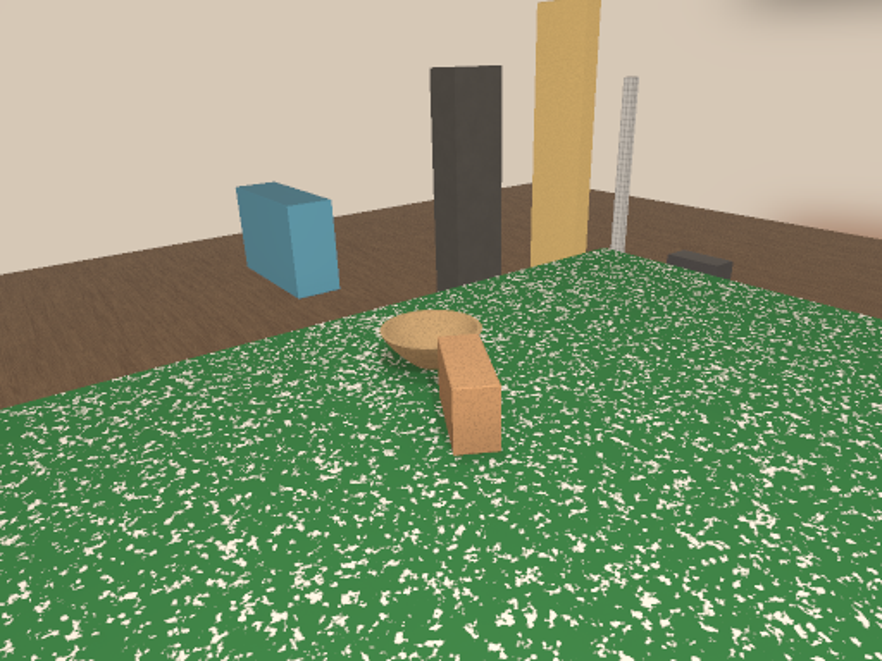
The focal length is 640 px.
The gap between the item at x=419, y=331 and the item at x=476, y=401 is 1.9cm.
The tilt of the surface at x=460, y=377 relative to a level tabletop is 1°.
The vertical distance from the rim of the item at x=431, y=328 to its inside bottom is 2.7cm.
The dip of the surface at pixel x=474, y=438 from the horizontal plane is 90°.
